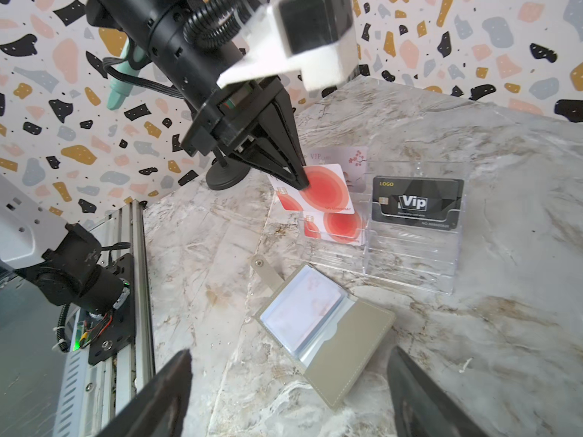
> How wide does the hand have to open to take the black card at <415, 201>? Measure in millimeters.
54 mm
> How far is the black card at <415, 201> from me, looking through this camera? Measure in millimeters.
294 mm
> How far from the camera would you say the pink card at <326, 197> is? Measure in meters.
0.267 m
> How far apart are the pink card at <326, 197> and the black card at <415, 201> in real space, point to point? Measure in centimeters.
11.3 cm
